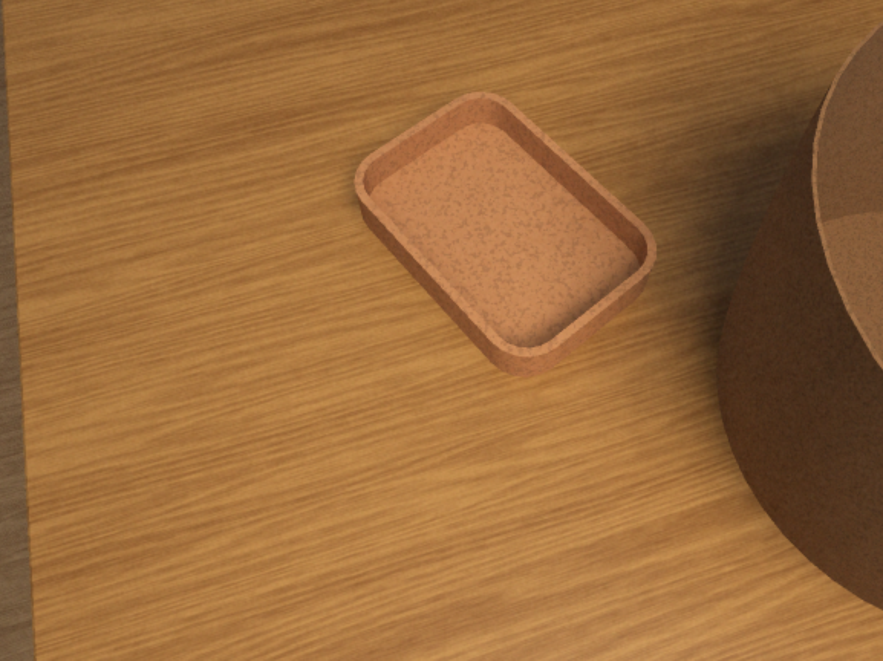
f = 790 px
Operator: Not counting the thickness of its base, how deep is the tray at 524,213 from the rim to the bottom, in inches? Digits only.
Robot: 0.9
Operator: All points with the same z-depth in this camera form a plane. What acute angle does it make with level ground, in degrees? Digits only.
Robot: 24
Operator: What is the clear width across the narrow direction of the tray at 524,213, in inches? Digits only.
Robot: 3.7
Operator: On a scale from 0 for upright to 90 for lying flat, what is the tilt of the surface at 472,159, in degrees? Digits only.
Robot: 90
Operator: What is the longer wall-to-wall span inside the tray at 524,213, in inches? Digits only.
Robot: 5.5
